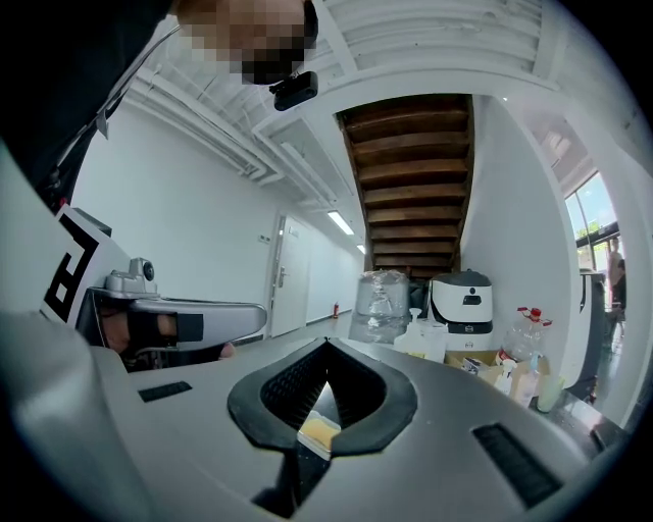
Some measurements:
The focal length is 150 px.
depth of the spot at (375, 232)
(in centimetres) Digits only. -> 204
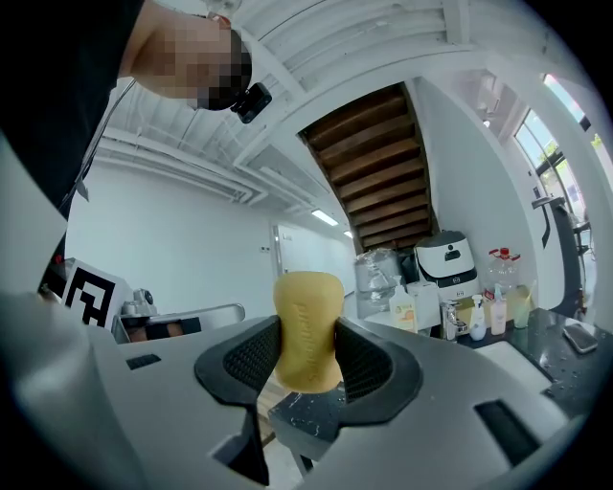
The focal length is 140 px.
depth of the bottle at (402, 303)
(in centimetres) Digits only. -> 45
